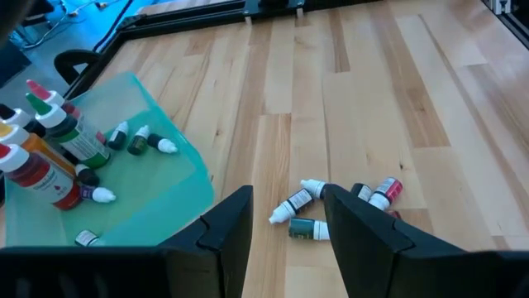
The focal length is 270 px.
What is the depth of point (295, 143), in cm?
33.4
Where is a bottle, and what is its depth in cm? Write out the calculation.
Pixel: (28, 170)
Edges: (29, 189), (47, 162)
Size in the image = sqrt((47 - 29)^2 + (189 - 162)^2) = 32 px
Physical size: about 3.4 cm
Distance = focal length * physical size / size in the image = 270 * 3.4 / 32 = 28.7 cm
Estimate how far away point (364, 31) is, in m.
0.459
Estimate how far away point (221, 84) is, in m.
0.445
